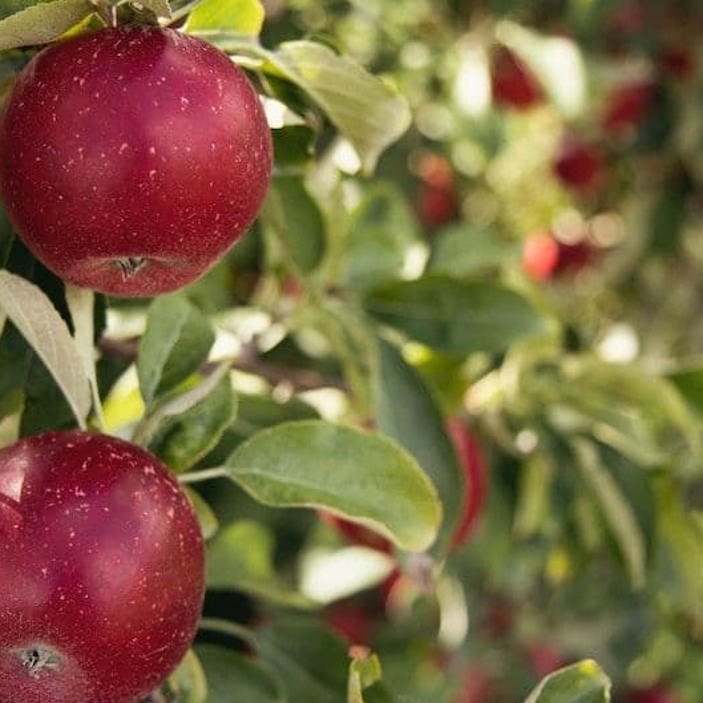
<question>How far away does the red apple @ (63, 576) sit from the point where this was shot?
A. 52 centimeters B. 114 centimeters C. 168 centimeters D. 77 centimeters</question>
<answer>A. 52 centimeters</answer>
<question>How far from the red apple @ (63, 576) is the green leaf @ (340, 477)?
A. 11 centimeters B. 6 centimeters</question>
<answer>A. 11 centimeters</answer>
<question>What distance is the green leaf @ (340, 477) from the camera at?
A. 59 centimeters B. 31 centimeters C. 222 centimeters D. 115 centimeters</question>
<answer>A. 59 centimeters</answer>
